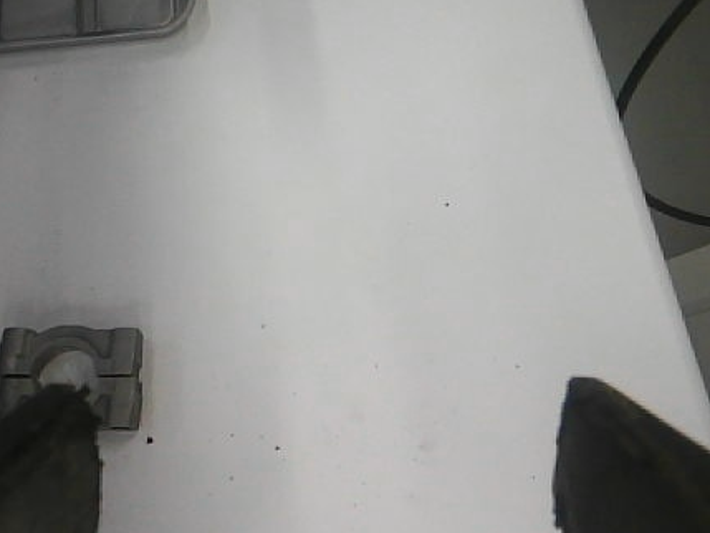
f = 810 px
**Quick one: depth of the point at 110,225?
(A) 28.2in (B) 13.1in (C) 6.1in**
(B) 13.1in

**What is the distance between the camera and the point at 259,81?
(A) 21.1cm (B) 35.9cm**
(B) 35.9cm

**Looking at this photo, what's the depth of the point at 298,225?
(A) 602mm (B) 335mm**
(B) 335mm

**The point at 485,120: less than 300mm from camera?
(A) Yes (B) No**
(B) No

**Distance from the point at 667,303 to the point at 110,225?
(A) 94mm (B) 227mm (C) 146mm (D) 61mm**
(B) 227mm

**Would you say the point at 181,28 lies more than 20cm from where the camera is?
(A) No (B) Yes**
(B) Yes

